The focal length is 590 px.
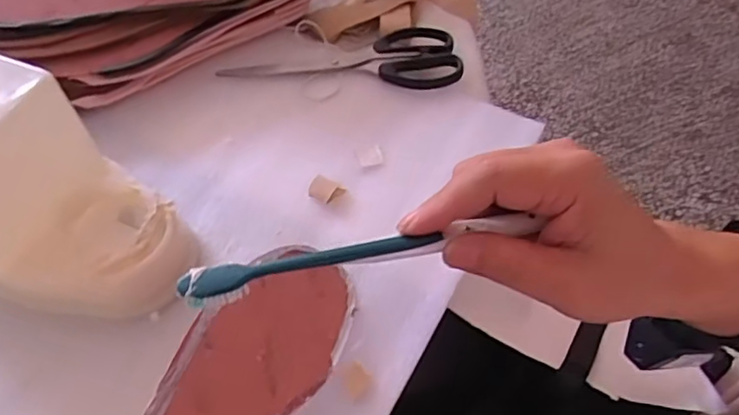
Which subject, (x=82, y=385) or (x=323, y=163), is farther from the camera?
(x=323, y=163)

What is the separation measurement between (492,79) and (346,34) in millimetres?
1027

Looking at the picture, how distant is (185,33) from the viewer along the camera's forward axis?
47.4 cm

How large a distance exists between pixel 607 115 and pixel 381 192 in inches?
45.22

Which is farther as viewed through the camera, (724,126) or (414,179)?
(724,126)

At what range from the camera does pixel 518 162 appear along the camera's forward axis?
26.8 centimetres

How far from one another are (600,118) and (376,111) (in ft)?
3.57

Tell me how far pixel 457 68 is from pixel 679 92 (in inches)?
46.95

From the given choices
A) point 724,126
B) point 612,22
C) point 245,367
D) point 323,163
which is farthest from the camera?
point 612,22

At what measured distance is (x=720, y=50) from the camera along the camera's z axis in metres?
1.53

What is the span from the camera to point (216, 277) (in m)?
0.27

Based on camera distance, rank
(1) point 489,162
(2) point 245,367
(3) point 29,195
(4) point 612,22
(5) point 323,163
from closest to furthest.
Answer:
(1) point 489,162 → (2) point 245,367 → (3) point 29,195 → (5) point 323,163 → (4) point 612,22

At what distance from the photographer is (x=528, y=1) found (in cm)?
167.0

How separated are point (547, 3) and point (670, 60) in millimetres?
365

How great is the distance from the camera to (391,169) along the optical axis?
44.2cm

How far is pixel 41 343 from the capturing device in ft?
1.17

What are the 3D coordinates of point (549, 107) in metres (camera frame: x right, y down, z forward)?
(0.433, -0.241, 1.428)

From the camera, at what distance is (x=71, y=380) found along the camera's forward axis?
0.34m

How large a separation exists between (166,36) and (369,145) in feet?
0.61

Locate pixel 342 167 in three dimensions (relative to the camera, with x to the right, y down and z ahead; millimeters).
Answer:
(-20, -30, 436)

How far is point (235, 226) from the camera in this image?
0.41m

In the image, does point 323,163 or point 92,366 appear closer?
point 92,366

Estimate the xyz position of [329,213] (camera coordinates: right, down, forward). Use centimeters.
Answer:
(-2.8, 0.5, 41.5)
